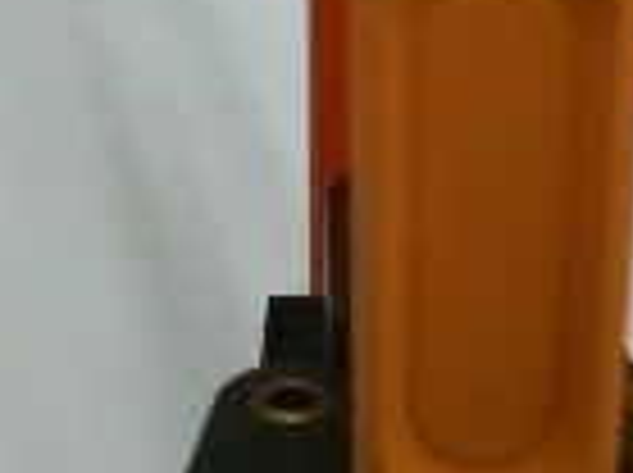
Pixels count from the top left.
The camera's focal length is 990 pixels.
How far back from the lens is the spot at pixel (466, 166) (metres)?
Approx. 0.046 m

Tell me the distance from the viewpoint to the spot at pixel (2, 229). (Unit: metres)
Approx. 0.258 m

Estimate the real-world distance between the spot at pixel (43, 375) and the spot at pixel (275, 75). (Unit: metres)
Approx. 0.163 m

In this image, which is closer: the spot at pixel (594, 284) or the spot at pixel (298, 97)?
The spot at pixel (594, 284)

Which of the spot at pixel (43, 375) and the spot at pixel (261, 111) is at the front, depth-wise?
The spot at pixel (43, 375)

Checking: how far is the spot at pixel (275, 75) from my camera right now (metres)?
Approx. 0.359 m

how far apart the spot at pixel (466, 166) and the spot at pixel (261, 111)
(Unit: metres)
Approx. 0.298 m

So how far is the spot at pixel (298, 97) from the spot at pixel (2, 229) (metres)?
Approx. 0.131 m

